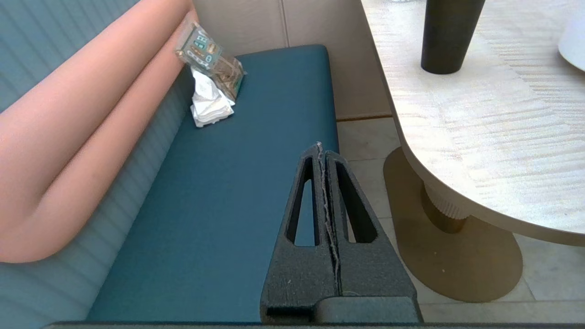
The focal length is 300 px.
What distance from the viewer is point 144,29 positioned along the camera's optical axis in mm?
773

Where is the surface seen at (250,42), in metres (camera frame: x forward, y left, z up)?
(1.358, 0.192, 0.574)

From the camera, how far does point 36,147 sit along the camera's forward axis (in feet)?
1.581

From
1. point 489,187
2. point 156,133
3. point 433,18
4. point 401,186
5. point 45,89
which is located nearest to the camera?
point 489,187

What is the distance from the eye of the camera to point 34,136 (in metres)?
0.483

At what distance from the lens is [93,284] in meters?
0.562

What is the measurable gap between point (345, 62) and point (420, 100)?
107.5 centimetres

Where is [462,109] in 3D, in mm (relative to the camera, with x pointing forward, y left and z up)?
(390, -222, 77)

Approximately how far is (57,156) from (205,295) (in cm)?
35.3

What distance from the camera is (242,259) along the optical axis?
56.8 centimetres

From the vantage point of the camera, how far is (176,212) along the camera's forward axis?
2.212 ft

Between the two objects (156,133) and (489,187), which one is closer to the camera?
(489,187)

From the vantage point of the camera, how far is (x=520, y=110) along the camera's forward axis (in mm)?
376

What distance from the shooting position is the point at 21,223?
44.1cm

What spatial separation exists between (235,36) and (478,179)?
127.6cm

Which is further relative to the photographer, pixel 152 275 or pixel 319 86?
pixel 319 86

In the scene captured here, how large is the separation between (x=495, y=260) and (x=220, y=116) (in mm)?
981

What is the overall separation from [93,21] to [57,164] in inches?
14.00

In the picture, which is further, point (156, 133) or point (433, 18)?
point (156, 133)

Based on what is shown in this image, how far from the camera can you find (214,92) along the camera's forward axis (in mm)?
940

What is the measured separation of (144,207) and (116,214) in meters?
0.070

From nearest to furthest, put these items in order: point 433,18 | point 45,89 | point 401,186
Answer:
point 433,18
point 45,89
point 401,186

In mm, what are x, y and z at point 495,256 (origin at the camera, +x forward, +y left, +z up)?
(947, -647, -282)
